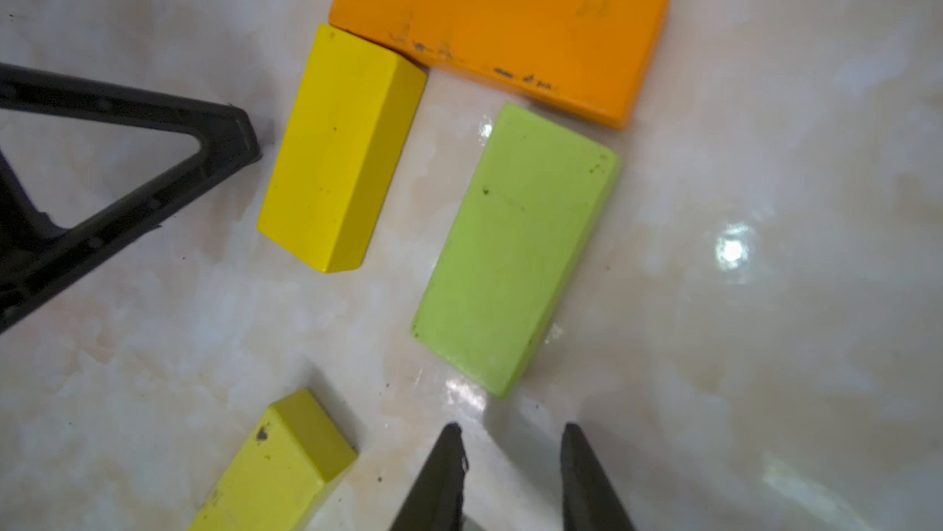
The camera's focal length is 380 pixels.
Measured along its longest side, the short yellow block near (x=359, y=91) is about 6.0 centimetres.
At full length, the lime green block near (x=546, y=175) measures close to 5.9 centimetres.
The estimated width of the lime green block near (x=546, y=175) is 3.1 centimetres.
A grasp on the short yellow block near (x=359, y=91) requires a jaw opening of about 3.3 centimetres.
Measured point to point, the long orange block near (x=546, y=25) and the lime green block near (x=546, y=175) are 3.2 centimetres apart.
